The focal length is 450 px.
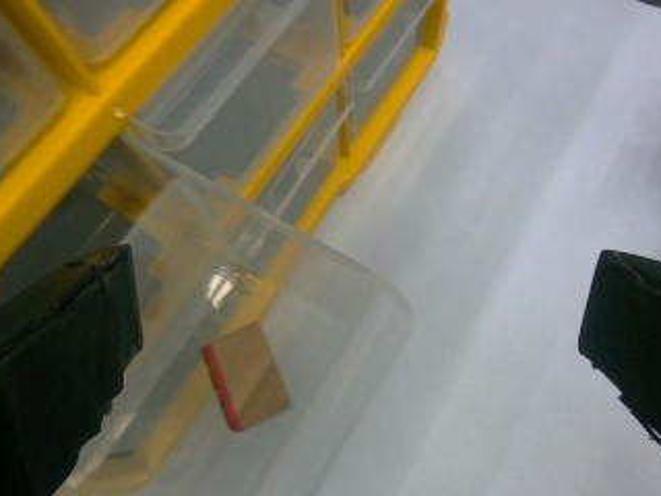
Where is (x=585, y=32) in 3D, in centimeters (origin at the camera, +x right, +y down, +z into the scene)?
(21.9, -18.6, 38.8)

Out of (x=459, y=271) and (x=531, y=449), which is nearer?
(x=531, y=449)

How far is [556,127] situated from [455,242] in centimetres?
13.0

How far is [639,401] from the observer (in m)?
0.078

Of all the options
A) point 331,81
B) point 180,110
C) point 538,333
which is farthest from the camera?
point 538,333

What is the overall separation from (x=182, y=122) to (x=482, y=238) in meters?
0.243

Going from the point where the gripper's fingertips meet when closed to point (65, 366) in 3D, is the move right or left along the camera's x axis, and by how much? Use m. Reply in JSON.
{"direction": "left", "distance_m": 0.045}

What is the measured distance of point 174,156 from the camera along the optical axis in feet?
0.522

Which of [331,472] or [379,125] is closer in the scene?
[331,472]

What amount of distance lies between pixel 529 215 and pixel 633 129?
0.376ft

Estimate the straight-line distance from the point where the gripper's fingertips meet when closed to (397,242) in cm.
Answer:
21.7

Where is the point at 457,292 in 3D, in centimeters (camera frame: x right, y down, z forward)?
(8.7, 3.1, 31.1)

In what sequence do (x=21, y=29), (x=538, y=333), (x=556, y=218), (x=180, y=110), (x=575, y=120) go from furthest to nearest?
1. (x=575, y=120)
2. (x=556, y=218)
3. (x=538, y=333)
4. (x=180, y=110)
5. (x=21, y=29)

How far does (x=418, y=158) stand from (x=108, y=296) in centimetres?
30.6

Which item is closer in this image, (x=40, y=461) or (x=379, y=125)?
(x=40, y=461)

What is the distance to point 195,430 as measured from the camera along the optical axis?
0.286 meters

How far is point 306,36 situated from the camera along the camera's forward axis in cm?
19.8

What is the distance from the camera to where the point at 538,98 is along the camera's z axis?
0.367 meters

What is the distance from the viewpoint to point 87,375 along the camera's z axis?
7.0cm

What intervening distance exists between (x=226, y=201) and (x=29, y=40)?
0.061m

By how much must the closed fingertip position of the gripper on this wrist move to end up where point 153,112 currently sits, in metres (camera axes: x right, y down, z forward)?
(-0.061, -0.049, 0.023)

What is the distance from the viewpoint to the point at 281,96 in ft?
0.672

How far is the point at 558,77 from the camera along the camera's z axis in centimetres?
37.3

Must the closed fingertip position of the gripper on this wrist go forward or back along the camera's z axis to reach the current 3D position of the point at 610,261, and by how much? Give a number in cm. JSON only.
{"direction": "back", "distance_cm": 3.2}

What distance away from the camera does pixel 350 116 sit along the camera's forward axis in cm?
29.2

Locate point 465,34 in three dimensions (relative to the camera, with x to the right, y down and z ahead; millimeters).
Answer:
(119, -188, 396)

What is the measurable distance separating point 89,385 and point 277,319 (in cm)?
24.0
